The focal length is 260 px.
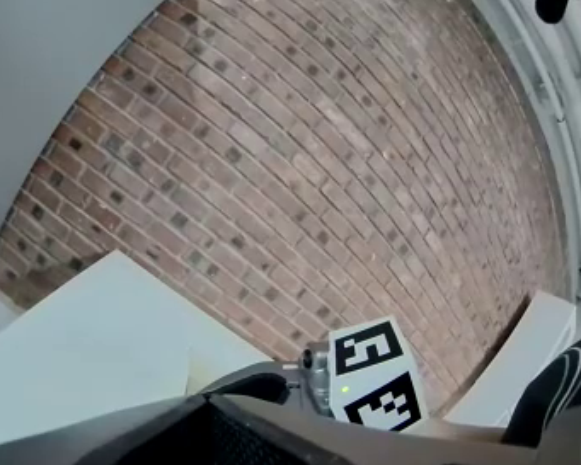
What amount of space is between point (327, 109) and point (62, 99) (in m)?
0.699

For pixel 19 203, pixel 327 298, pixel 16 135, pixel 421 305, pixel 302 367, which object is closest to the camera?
pixel 302 367

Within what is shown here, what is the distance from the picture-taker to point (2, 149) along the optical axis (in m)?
0.300

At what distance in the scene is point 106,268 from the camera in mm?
457

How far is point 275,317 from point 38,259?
76.1cm

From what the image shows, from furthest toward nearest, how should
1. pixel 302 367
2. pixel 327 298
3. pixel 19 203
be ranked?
pixel 327 298 > pixel 19 203 > pixel 302 367

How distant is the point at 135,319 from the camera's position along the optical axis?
399 mm

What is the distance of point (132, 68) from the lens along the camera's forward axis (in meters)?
0.551

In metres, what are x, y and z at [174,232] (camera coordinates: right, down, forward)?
(-0.310, -0.005, 0.650)

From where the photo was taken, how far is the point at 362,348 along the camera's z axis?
0.197m

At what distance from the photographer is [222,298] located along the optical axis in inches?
28.58

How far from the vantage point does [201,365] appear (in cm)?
45.4

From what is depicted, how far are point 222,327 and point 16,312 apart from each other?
0.690 m

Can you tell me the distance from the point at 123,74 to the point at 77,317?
63.7 cm

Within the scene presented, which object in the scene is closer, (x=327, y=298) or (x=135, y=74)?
(x=135, y=74)

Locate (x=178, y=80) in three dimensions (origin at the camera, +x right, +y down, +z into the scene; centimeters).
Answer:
(-27.2, -41.7, 60.1)

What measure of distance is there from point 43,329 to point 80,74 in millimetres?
560

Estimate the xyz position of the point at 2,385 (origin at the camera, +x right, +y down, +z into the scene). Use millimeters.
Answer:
(-253, 138, 112)

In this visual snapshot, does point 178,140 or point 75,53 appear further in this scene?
point 178,140

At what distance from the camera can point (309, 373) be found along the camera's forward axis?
0.209 metres

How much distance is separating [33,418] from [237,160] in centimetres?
68.1

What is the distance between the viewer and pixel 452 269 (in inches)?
41.08

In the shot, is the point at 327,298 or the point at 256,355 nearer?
the point at 256,355
